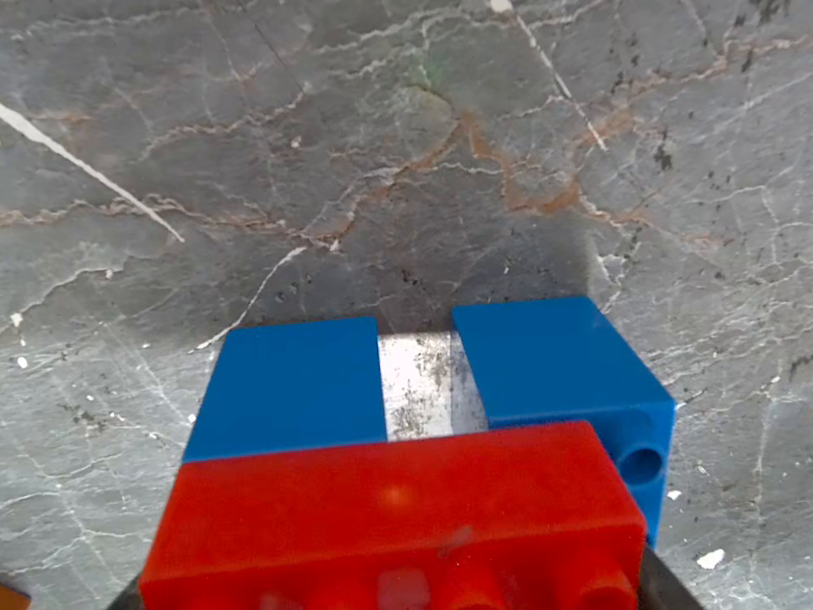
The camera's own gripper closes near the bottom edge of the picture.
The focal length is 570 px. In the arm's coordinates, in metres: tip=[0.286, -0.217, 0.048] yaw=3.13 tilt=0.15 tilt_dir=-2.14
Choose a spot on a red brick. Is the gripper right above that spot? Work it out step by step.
Red brick: pixel (385, 503)
Going straight down, the gripper lands at: (405, 576)
Offset right in the image ≈ -0.004 m
Offset up in the image ≈ 0.025 m
Image right, in the arm's axes = (cos(yaw), sin(yaw)) = (cos(3.13), sin(3.13)) = (-1.000, 0.012)
Image up, in the arm's axes = (-sin(yaw), cos(yaw)) = (-0.012, -1.000)
Move = offset right × image right + offset up × image up = -0.004 × (-1.000, 0.012) + 0.025 × (-0.012, -1.000) = (0.004, -0.025) m
Target = tip + move = (0.286, -0.217) + (0.004, -0.025) = (0.290, -0.242) m
Distance to move = √(0.004² + (-0.025)²) = 0.025 m
Lined up (within 0.02 m)? 0.025 ≥ 0.02, so no
